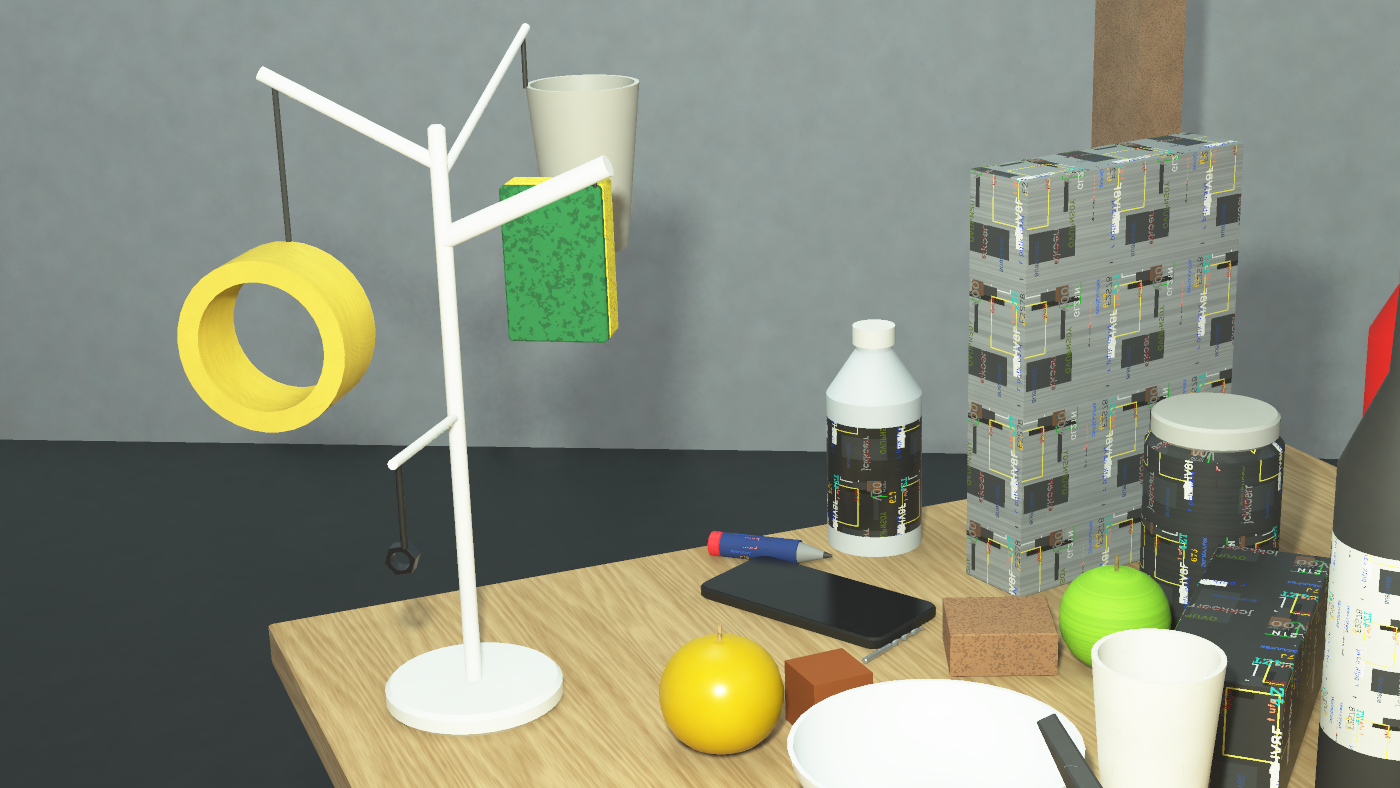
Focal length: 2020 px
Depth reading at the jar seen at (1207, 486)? Roughly 1.24 metres.
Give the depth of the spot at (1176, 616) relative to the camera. Roughly 1.28 metres.
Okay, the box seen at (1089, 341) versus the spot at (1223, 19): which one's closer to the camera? The box seen at (1089, 341).
